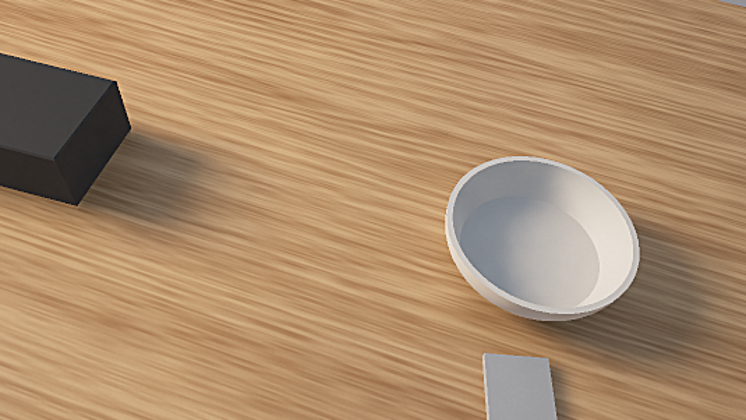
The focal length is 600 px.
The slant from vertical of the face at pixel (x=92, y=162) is 0 deg.
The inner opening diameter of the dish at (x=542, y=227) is 3 inches.
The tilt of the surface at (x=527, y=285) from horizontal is 0 deg.
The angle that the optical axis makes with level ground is 52 deg.
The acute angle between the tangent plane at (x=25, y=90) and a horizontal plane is 0 deg.
